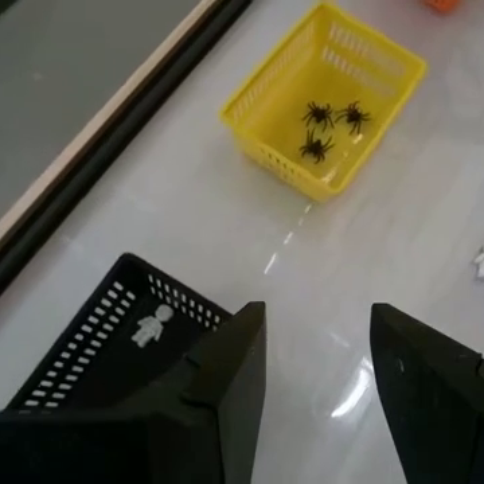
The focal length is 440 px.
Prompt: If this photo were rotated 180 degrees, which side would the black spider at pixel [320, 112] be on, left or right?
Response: left

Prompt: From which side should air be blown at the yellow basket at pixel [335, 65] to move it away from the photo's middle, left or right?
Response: left

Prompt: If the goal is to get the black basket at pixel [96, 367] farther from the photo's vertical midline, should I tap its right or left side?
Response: right

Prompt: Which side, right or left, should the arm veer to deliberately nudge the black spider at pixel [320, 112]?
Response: right

